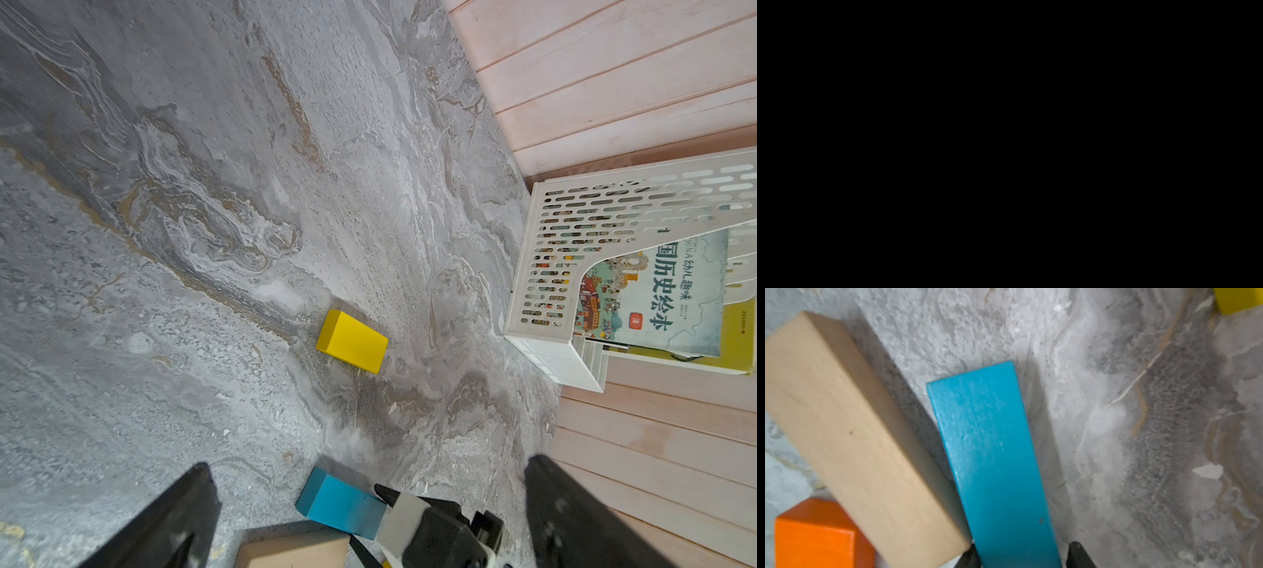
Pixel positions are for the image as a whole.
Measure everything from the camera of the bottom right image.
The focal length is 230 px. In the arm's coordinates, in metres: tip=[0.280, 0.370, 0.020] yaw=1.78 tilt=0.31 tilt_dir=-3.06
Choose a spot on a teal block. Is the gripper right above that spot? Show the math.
Teal block: pixel (995, 487)
Spot straight below the gripper: (1027, 557)
Error right in the image ≈ -0.011 m
Error up in the image ≈ 0.033 m
Image right, in the arm's axes = (cos(yaw), sin(yaw)) = (cos(1.78), sin(1.78)) = (-0.208, 0.978)
Image up, in the arm's axes = (-sin(yaw), cos(yaw)) = (-0.978, -0.208)
Move = error right · image right + error up · image up = -0.011 · (-0.208, 0.978) + 0.033 · (-0.978, -0.208) = (-0.030, -0.018) m
New position = tip + move = (0.280, 0.370) + (-0.030, -0.018) = (0.250, 0.352) m
Distance to move = √((-0.030)² + (-0.018)²) = 0.035 m
Lined up (within 0.02 m)? 0.035 ≥ 0.02, so no
